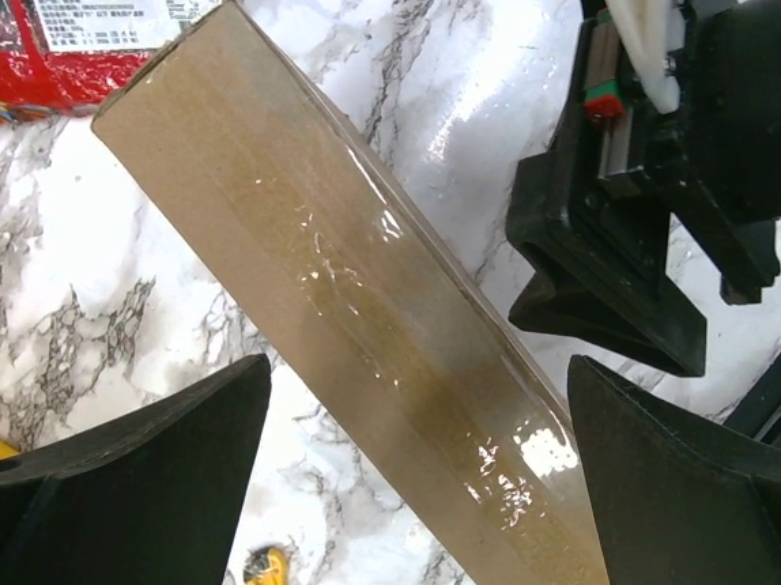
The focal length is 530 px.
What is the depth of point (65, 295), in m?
0.363
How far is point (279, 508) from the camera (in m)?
0.383
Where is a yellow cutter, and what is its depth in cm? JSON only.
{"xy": [264, 576], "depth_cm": 38.4}
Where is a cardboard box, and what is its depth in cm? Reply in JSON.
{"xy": [246, 157], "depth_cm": 16.5}
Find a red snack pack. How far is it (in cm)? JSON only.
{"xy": [79, 27], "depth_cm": 30.7}
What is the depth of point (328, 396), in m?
0.176
